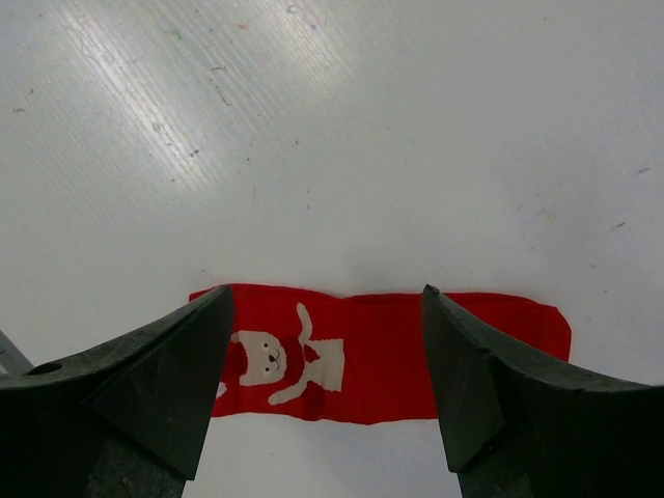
In camera coordinates, the surface at [480, 291] has a depth of 10.5 in.
The distance between the lens and the surface at [9, 155] is 9.8 in.
The picture puts the surface at [244, 427] at a depth of 11.2 in.
Measured from the camera, the surface at [393, 231] is 10.2 in away.
In camera coordinates, the surface at [39, 119] has a depth of 9.7 in.
